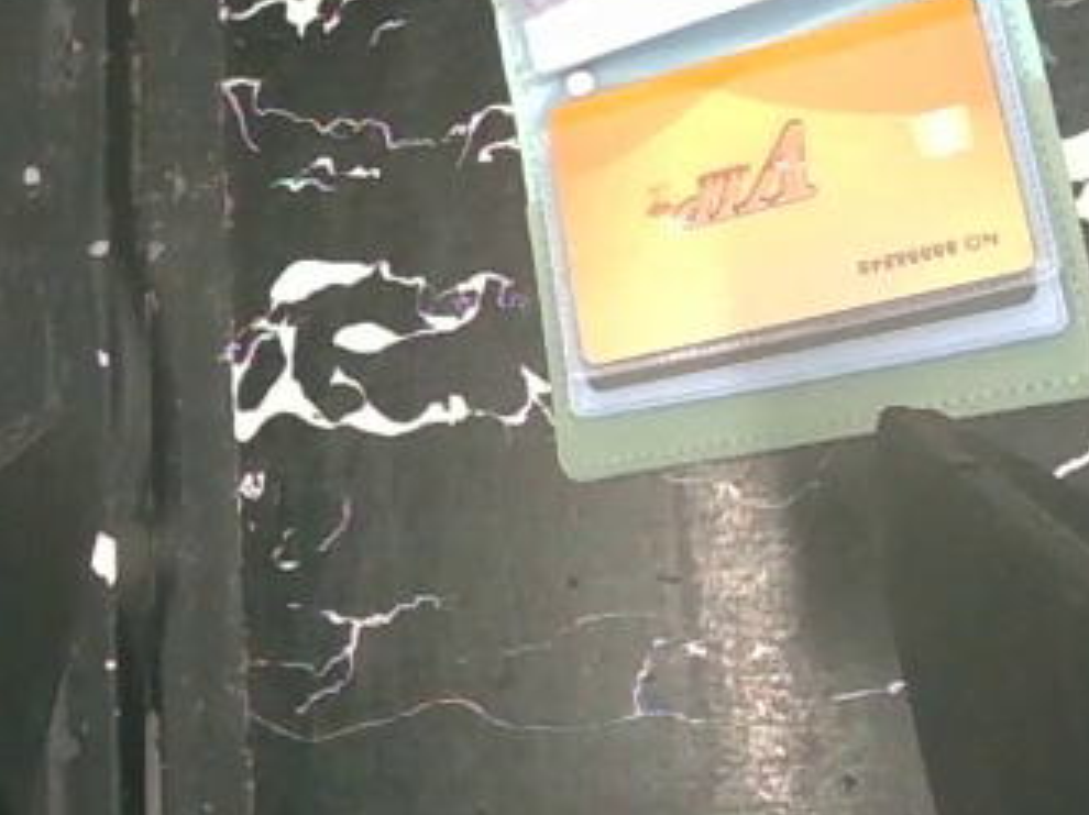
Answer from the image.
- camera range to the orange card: 10.7 in
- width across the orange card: 2.2 in
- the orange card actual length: 3.4 in
